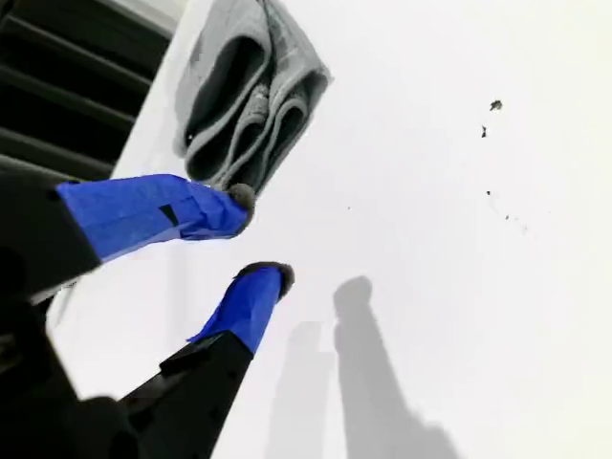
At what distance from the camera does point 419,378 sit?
0.117 meters

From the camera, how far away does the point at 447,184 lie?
124 millimetres

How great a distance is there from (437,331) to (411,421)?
25 millimetres

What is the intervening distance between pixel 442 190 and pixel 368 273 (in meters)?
0.036

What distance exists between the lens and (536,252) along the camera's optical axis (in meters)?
0.100

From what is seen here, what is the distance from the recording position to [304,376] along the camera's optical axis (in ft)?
0.505

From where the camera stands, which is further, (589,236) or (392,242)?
(392,242)

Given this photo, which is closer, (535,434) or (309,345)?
(535,434)

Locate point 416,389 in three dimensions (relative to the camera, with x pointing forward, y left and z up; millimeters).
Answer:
(116, -29, -43)

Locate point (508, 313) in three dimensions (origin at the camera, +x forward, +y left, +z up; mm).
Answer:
(102, -47, -20)

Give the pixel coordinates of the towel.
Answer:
[245, 106]

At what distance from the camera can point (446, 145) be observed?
0.127 metres

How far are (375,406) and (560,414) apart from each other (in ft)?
0.166

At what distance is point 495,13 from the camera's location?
0.124 metres

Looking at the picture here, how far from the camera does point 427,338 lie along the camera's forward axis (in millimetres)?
118

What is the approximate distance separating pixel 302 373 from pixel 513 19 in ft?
0.423

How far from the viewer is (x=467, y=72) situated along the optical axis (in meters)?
0.128
